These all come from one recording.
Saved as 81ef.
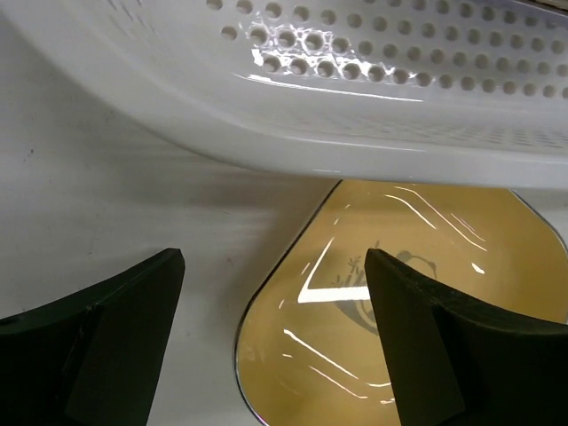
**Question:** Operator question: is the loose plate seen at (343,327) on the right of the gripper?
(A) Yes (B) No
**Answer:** A

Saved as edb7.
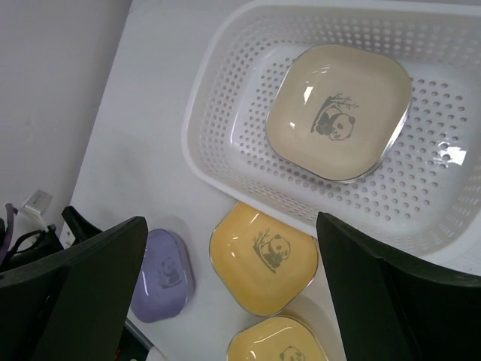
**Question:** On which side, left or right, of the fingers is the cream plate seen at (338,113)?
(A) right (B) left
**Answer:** A

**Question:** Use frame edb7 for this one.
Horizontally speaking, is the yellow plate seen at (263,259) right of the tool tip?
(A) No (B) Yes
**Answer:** B

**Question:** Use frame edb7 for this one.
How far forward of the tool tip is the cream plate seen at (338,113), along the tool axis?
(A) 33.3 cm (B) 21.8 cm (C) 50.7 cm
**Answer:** B

